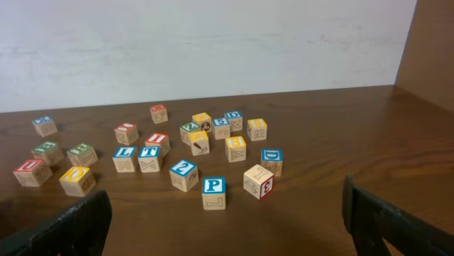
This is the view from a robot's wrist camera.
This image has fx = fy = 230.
**Question:** If the yellow-faced cube located at [235, 143] and the pale wooden cube located at [78, 181] are sorted by x with reverse=False, which ends up last, the pale wooden cube located at [78, 181] or the yellow-faced cube located at [235, 143]?
[1] the yellow-faced cube [2] the pale wooden cube
**Answer:** [1]

**Question:** If the pale wooden cube located at [78, 181] started tipping sideways toward the yellow-faced cube located at [235, 143], which side of the pale wooden cube located at [78, 181], left or right as the camera sees it, would need a brace?
[1] right [2] left
**Answer:** [1]

